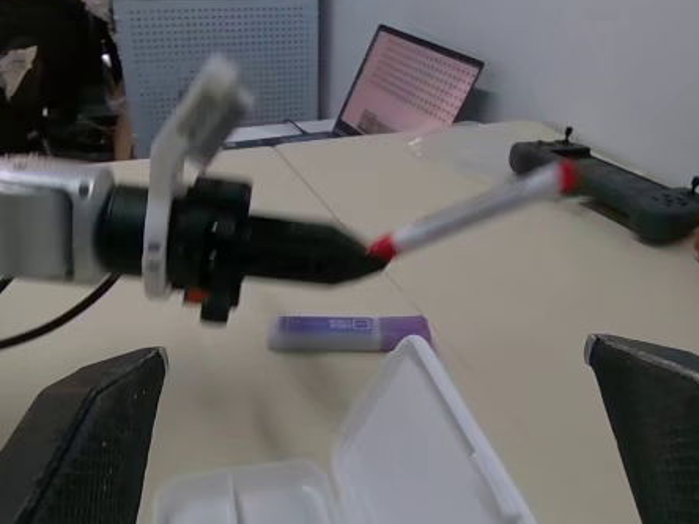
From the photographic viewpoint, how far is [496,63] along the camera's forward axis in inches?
40.01

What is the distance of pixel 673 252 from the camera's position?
1.943ft

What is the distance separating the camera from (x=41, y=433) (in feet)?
0.216

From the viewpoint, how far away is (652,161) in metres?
0.771

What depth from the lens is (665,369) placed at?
81mm

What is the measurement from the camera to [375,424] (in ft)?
0.966

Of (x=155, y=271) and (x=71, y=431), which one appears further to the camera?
(x=155, y=271)

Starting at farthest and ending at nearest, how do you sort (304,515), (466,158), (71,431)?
1. (466,158)
2. (304,515)
3. (71,431)

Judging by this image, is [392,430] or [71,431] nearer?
[71,431]

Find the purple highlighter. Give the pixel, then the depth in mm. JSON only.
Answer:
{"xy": [350, 334], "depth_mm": 422}

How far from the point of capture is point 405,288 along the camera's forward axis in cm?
50.3

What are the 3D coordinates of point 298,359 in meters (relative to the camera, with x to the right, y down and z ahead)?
(-0.034, 0.066, 0.414)

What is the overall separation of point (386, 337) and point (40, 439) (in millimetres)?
365

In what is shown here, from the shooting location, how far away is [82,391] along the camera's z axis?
7.4cm

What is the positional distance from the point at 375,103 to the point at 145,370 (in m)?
1.170

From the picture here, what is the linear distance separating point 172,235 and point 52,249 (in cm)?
5.6

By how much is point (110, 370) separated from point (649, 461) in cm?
7.5

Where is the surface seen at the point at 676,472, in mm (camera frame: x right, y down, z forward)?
(41, 27, 78)
